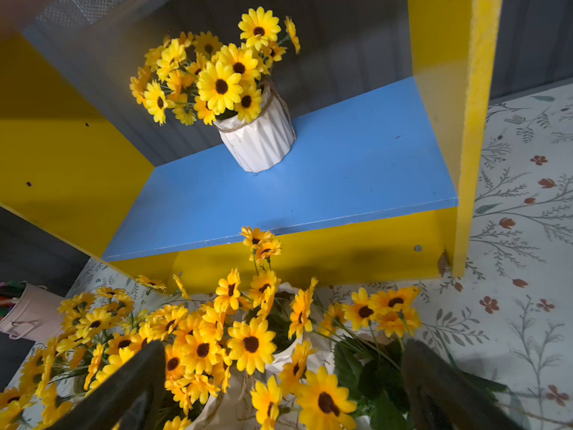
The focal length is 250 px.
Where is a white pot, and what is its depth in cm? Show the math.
Position in the image: (260, 143)
Opposite edges: (231, 153), (287, 112)
Span in the image = sqrt((287 - 231)**2 + (153 - 112)**2) = 69 px
Real span ~ 9.1 cm
Distance from the camera = focal length * real span / span in the image = 250 * 9.1 / 69 = 33.0 cm
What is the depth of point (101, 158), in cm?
43.4
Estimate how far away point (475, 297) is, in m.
0.287
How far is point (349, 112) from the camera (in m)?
0.348
